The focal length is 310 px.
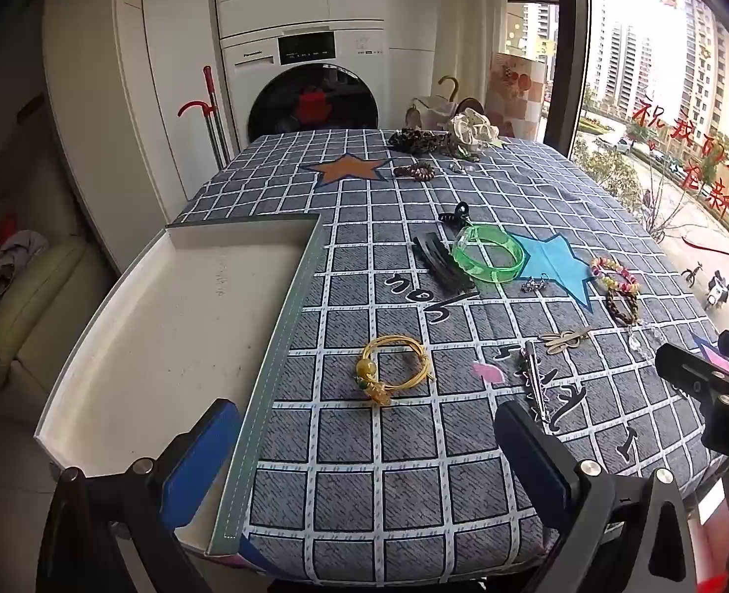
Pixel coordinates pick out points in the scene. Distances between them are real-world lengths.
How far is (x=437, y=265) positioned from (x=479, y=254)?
0.06m

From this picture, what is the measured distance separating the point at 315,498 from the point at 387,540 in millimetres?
48

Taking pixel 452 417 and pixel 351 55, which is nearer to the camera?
pixel 452 417

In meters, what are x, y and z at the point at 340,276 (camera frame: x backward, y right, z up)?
(-0.277, -0.022, 0.018)

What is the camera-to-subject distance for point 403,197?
38.3 cm

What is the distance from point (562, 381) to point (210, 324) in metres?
0.29

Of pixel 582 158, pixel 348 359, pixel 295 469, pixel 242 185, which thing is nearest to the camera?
pixel 295 469

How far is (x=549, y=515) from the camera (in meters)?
0.06

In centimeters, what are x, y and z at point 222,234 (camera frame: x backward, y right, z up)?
(-31.4, -15.9, 7.2)

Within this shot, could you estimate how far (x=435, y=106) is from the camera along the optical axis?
3.357 feet

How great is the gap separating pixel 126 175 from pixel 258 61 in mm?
575

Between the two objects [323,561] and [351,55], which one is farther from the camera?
[351,55]

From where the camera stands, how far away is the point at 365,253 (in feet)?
0.99

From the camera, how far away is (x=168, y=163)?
844mm

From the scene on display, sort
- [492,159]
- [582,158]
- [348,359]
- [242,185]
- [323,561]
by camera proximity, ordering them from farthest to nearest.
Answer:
[582,158], [492,159], [242,185], [348,359], [323,561]

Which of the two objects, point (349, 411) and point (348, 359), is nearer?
point (349, 411)

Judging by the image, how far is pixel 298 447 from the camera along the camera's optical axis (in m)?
0.17

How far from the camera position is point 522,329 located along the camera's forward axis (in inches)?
8.90

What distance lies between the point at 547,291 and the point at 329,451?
23.8cm

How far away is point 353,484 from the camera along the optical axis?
15.2 centimetres

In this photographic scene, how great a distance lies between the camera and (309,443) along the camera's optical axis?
17.1 centimetres

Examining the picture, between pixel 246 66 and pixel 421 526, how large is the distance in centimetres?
121.0

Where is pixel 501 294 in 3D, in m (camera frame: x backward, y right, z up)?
(-0.254, 0.123, 0.003)
